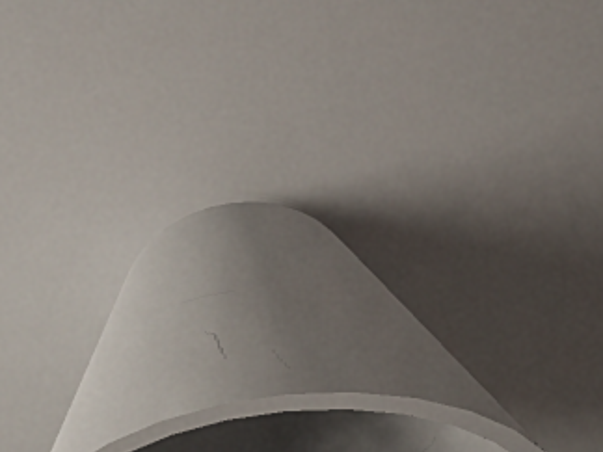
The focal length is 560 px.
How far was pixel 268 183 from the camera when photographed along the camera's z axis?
0.447 feet

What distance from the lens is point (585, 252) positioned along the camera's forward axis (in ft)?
0.545

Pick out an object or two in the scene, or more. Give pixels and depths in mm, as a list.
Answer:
- cup (274,346): 76 mm

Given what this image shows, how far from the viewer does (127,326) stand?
0.096 m

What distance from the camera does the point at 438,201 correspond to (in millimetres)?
149

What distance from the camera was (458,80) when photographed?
5.30 inches

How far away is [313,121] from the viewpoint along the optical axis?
0.131 m

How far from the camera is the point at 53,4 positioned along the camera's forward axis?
0.108 m

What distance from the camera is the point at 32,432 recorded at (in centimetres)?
16.2
